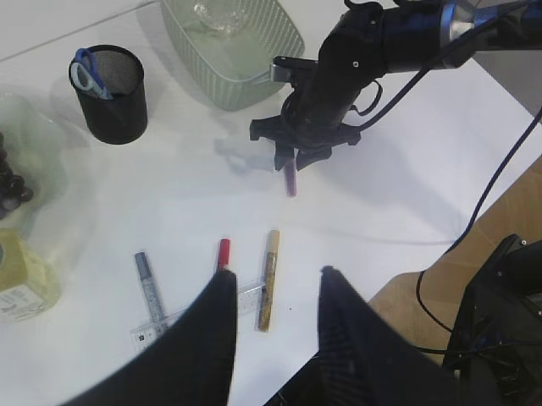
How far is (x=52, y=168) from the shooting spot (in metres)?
0.518

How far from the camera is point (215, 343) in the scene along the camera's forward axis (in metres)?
0.085

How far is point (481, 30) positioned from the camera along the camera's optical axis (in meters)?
0.318

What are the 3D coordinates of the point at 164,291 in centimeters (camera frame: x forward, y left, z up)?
(50.9, 13.0, -12.4)

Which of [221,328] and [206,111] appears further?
[206,111]

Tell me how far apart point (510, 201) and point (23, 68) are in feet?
5.772

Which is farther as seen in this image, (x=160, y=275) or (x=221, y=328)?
(x=160, y=275)

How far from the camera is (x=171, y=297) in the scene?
1.666ft

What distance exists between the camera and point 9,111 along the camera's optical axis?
1.707ft

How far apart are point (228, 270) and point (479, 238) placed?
1.386 m

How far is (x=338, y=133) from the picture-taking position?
1.618 ft

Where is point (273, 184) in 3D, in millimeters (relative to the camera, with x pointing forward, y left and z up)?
(599, -3, 7)

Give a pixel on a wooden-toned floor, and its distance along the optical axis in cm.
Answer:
(423,296), 147.5 cm

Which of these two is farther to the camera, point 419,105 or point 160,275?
point 419,105

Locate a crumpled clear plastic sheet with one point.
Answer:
(212, 15)

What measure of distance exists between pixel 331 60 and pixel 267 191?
0.799 feet

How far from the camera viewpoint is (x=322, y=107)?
1.460 feet

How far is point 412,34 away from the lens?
347 mm

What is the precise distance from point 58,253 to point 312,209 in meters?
0.332
